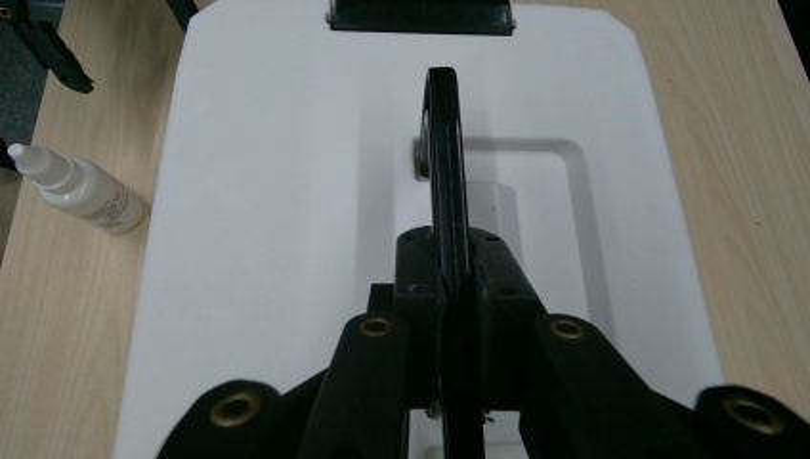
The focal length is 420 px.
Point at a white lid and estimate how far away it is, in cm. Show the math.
Location: (42, 165)
Opposite edges: (30, 179), (45, 150)
Size in pixels = sqrt((45 - 30)^2 + (179 - 150)^2) = 33 px
Actual size ≈ 1.6 cm
Depth = focal length * actual size / size in pixels = 420 * 1.6 / 33 = 20.4 cm
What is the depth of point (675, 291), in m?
0.13
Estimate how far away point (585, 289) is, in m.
0.14
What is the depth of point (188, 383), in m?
0.11
